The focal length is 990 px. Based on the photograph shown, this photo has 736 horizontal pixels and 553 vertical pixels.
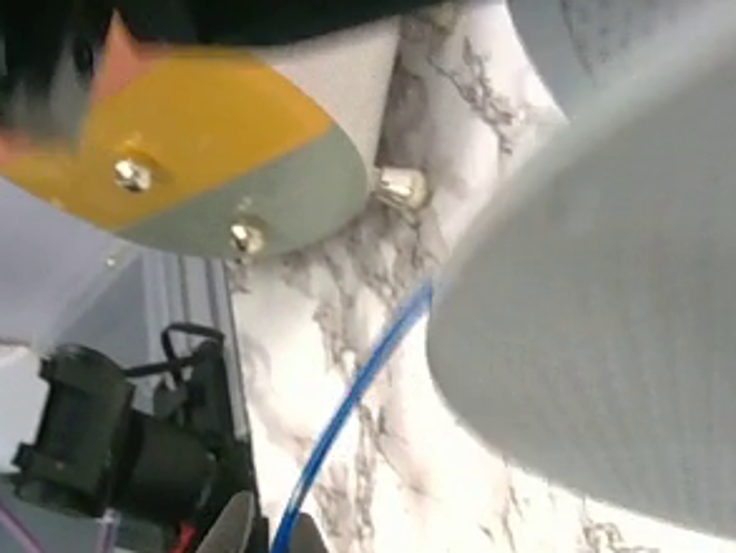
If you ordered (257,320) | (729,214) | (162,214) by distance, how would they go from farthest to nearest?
1. (257,320)
2. (162,214)
3. (729,214)

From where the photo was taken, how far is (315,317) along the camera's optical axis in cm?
60.4

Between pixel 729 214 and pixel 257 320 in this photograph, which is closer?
pixel 729 214

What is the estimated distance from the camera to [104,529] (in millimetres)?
678

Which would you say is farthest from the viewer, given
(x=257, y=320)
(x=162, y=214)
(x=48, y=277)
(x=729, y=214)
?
(x=48, y=277)

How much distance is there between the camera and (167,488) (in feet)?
1.880

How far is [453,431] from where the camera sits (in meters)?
0.483

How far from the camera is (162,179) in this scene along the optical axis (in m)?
0.549

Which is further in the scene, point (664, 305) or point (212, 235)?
point (212, 235)

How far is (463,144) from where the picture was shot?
0.566 m

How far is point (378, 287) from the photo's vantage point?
1.877ft

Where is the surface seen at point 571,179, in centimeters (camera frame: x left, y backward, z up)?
(-1.5, -7.5, 0.7)

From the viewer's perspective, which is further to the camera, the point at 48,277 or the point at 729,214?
the point at 48,277

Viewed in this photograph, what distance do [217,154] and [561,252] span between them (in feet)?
1.479

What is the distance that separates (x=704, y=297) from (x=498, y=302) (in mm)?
18

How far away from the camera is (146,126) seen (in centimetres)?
50.4

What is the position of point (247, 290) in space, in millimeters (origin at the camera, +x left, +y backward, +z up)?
(83, -673, -11)

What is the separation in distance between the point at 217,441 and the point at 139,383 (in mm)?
127

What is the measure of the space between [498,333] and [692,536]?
0.312 m

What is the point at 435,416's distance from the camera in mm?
496

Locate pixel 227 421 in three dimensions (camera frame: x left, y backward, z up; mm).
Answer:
(90, -622, -93)

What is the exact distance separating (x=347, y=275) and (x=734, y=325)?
515 mm

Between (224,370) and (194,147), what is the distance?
0.614 ft
